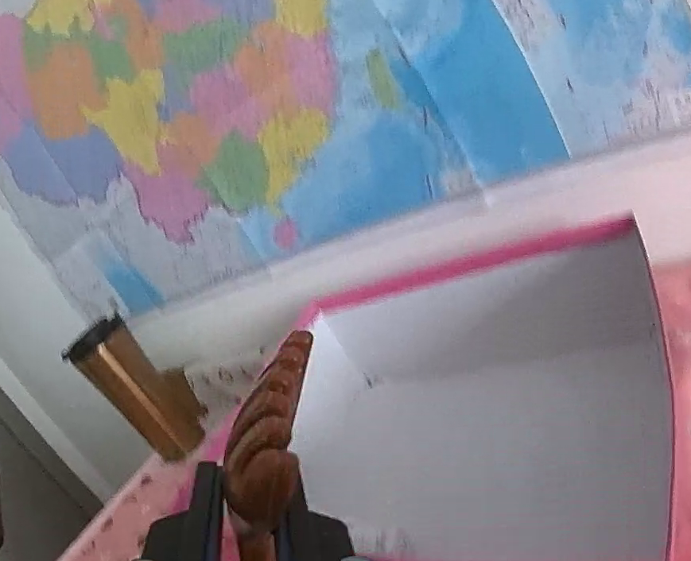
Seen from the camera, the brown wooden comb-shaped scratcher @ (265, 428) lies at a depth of 3.8 inches.
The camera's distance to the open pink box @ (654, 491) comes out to 8.7 inches.
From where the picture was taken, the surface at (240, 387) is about 22.9 inches away.
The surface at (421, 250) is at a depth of 16.3 inches.
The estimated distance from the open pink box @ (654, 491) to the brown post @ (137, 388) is 20.4 inches.
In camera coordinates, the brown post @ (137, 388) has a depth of 20.4 inches.
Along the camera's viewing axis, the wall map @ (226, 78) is 15.7 inches out.
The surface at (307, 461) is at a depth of 15.5 inches.
